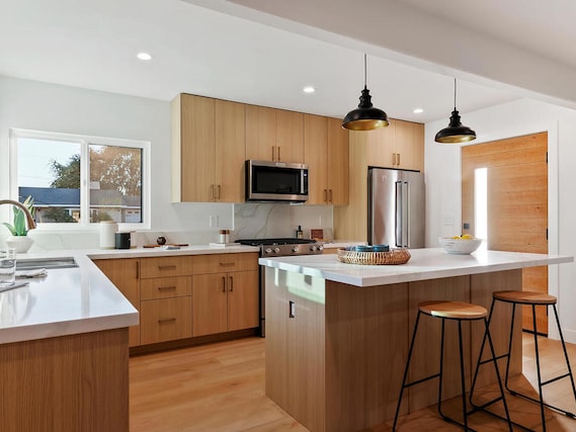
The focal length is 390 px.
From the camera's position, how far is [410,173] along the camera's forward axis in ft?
16.2

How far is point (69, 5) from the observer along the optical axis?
2191 mm

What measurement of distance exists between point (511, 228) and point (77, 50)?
172 inches

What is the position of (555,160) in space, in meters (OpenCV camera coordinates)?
(2.56, -0.53, 3.81)

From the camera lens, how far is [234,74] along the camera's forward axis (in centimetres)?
329

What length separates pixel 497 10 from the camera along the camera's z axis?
93.2 inches

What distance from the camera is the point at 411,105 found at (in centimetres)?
429

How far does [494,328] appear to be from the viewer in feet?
9.38

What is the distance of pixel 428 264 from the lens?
229 centimetres

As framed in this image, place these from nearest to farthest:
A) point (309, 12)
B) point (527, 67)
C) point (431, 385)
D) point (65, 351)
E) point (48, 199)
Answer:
point (65, 351) → point (309, 12) → point (431, 385) → point (527, 67) → point (48, 199)

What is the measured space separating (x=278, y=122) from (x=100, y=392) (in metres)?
3.67

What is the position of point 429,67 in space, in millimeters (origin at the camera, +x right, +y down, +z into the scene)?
(915, -962, 2538)

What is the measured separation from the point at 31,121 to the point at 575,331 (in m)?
5.31

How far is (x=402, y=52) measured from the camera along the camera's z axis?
2.30 metres

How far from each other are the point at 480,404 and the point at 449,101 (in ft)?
9.69

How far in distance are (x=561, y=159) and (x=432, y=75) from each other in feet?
5.14

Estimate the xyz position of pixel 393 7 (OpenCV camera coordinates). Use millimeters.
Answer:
(608, -1208, 2265)

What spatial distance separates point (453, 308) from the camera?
2.13 meters

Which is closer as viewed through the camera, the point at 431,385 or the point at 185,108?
the point at 431,385

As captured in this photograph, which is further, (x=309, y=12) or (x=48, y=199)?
(x=48, y=199)

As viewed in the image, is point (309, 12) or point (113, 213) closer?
point (309, 12)

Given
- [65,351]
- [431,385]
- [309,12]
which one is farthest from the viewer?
[431,385]

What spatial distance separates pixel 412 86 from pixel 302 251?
6.31ft
